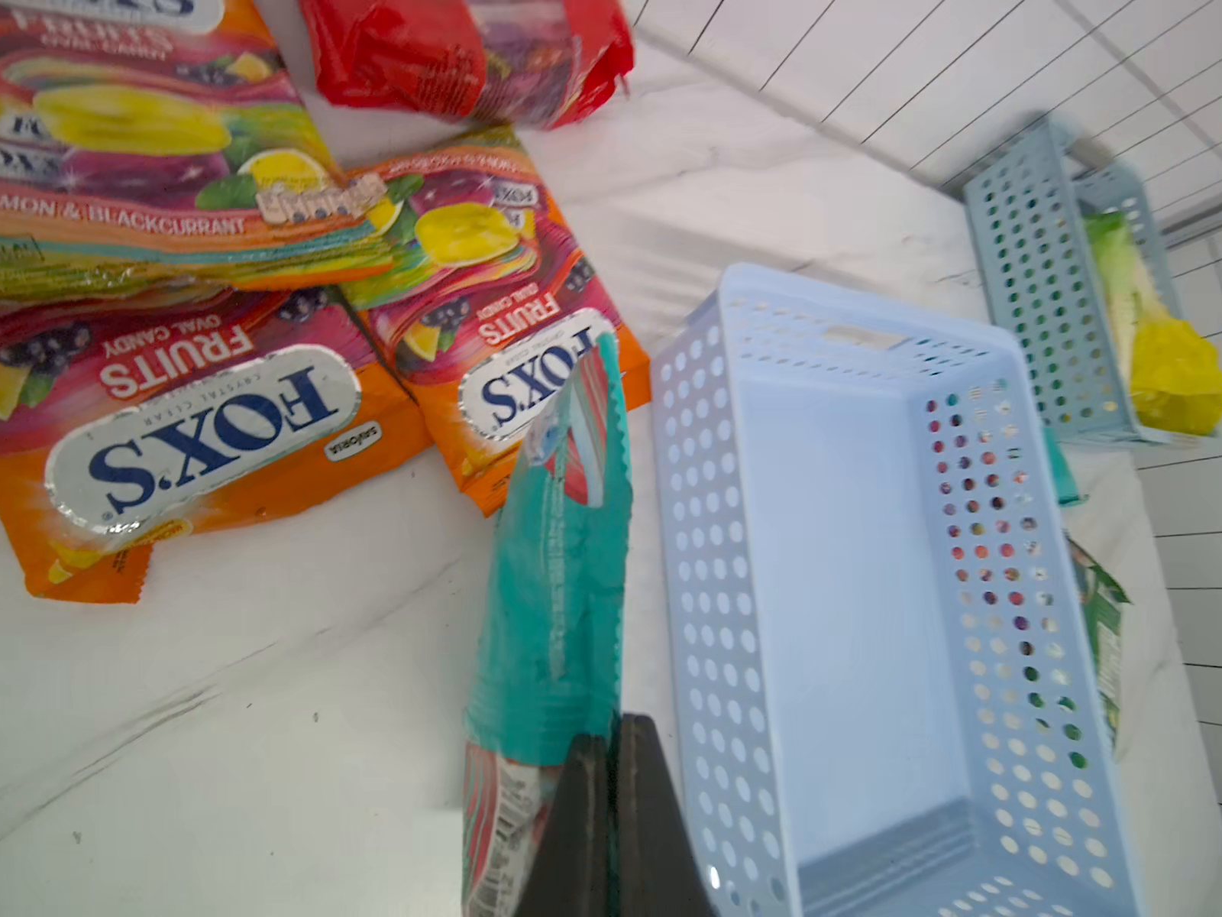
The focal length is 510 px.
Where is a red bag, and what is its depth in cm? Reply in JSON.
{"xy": [525, 62], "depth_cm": 24.0}
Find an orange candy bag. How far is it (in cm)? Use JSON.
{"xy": [149, 418], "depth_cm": 17.1}
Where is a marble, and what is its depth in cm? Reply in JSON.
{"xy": [195, 753], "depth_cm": 18.6}
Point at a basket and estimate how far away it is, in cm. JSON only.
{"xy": [897, 762], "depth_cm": 33.9}
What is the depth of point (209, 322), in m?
0.187
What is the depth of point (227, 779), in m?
0.188
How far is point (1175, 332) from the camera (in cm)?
46.3
